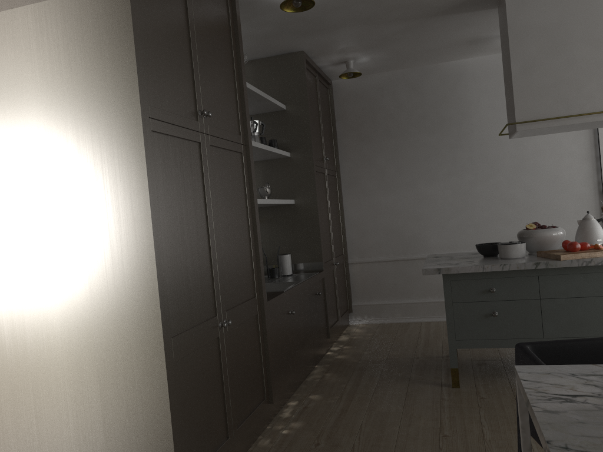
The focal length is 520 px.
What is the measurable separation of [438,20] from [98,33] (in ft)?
8.64

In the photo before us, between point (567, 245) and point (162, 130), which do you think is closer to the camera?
point (162, 130)

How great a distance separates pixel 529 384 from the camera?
1395mm

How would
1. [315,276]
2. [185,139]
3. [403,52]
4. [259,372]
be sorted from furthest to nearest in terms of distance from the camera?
[403,52]
[315,276]
[259,372]
[185,139]

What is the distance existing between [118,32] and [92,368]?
1.18 m

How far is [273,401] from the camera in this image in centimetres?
276

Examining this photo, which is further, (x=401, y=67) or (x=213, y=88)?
(x=401, y=67)

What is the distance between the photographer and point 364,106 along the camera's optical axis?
500cm

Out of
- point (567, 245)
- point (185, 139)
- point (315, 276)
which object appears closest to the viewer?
point (185, 139)

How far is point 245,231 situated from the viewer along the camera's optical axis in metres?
2.67

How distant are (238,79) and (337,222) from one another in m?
2.39

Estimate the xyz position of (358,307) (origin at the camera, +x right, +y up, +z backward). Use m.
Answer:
(0.56, -0.79, -5.06)

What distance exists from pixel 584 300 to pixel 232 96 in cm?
219

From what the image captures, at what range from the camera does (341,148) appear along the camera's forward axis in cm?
507

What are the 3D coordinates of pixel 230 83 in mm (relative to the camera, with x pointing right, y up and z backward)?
(-359, 723, -2644)

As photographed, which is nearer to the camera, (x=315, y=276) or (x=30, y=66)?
(x=30, y=66)

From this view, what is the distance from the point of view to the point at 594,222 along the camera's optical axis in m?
3.15

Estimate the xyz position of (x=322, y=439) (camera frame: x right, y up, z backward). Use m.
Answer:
(0.10, -1.04, -2.53)

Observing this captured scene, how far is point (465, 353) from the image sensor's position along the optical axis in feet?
12.3

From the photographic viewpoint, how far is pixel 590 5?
9.97 ft

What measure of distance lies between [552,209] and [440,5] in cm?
219

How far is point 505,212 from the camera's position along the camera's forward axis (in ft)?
15.4

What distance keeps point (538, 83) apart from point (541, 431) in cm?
256
